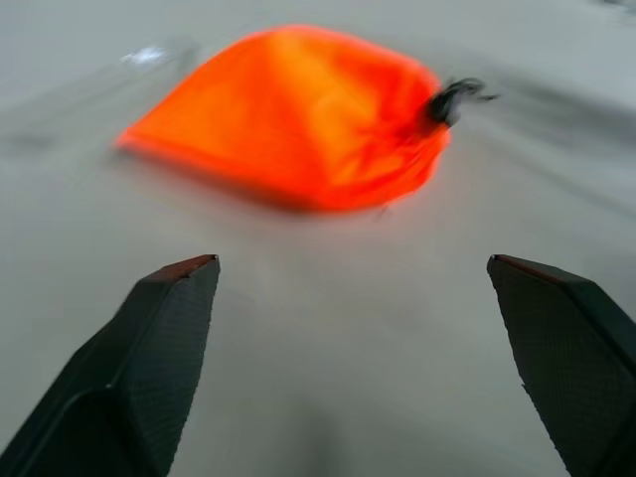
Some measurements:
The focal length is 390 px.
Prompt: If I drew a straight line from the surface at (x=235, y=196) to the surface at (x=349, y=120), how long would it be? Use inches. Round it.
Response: 3 in.

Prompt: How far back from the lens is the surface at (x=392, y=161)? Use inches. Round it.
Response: 9 in.

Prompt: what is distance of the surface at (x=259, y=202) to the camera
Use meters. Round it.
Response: 0.21 m.

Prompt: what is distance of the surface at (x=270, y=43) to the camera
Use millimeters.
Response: 255 mm.

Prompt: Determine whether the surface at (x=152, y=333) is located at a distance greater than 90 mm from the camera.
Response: No.

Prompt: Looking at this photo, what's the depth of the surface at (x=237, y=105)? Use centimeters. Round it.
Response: 24 cm.

